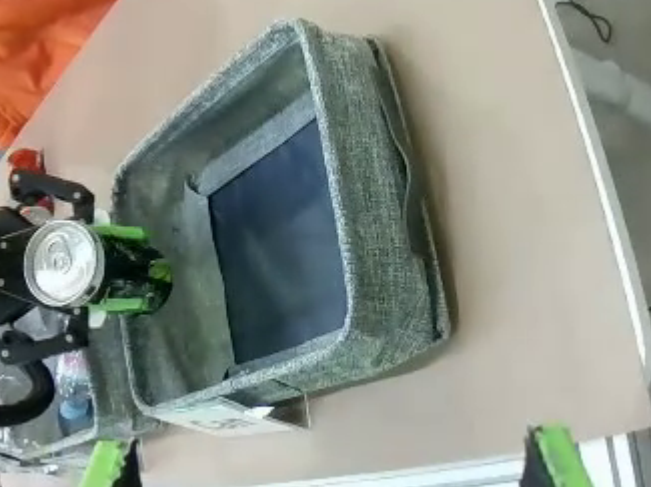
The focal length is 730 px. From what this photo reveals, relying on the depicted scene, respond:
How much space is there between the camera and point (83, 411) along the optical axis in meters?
0.82

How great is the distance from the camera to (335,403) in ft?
1.72

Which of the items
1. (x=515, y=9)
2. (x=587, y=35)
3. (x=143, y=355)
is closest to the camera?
(x=515, y=9)

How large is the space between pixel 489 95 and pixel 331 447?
0.915 feet

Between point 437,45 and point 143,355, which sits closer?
point 437,45

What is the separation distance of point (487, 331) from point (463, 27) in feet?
0.64

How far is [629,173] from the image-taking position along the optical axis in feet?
4.21

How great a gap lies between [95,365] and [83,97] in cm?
43.0

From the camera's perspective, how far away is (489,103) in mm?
431

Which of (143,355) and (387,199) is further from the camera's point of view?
(143,355)

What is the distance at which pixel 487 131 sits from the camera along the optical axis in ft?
1.42

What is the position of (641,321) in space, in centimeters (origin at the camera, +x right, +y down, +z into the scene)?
(16.8, 4.1, 35.4)

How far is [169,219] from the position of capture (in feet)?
2.17

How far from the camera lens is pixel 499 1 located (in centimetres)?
42.6

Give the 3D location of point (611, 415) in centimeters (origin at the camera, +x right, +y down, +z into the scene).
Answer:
(15.5, 9.3, 36.0)

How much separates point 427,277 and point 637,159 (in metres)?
1.00

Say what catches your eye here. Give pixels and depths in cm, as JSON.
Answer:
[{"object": "basket", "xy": [389, 217], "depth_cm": 42.5}, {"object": "held can", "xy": [63, 263], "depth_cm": 43.9}]

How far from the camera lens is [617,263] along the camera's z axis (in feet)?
1.20
